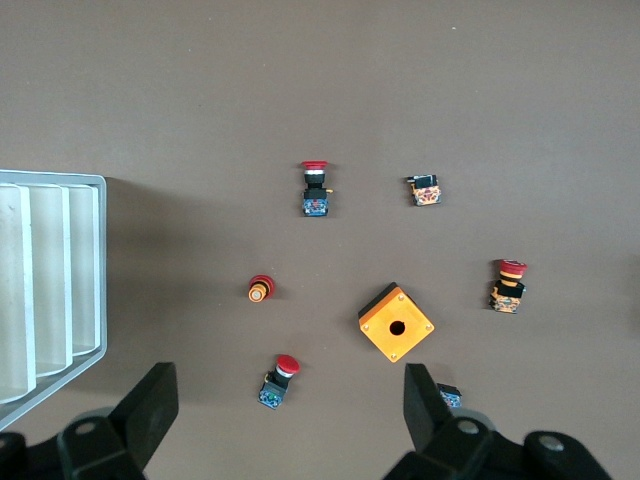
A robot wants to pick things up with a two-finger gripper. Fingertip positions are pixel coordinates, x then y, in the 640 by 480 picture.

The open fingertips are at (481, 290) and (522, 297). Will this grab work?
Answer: Yes

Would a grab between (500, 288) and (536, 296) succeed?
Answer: No

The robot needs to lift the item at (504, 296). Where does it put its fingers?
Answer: [[485, 279], [526, 289]]

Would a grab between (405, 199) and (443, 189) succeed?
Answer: Yes

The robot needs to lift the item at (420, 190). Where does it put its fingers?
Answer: [[404, 193], [441, 184]]

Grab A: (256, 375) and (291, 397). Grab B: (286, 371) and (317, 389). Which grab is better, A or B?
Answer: A

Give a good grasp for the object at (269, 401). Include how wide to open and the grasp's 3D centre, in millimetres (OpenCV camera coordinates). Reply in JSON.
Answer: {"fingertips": [[262, 369], [294, 386]], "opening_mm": 57, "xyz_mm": [-70, 211, 613]}

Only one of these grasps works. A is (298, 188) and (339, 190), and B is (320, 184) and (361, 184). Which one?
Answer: A

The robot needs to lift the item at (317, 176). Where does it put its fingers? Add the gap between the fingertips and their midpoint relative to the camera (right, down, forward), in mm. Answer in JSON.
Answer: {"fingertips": [[298, 189], [339, 188]], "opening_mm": 60, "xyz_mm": [-5, -82, 568]}

